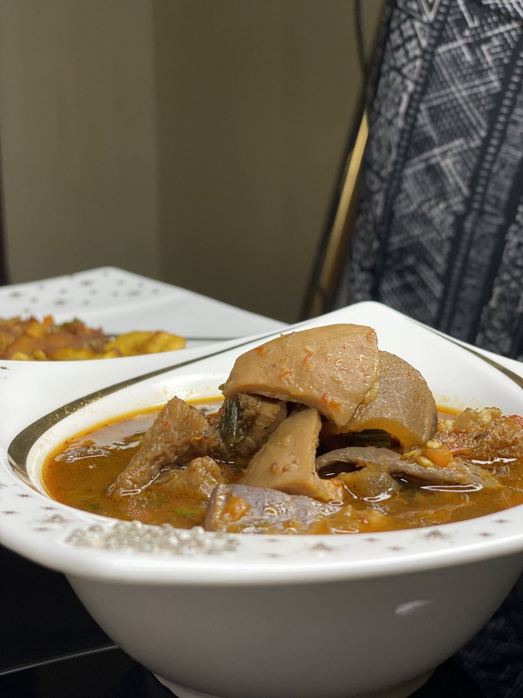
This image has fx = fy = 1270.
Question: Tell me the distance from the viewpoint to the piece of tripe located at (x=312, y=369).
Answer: About 41.5 cm.

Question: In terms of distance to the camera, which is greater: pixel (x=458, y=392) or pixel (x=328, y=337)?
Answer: Pixel (x=458, y=392).

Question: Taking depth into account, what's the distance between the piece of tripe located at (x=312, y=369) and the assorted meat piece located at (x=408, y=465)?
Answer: About 4.7 cm.

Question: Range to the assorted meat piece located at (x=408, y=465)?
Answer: About 42.6 cm.

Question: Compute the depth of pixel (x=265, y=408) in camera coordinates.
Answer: About 42.8 cm.

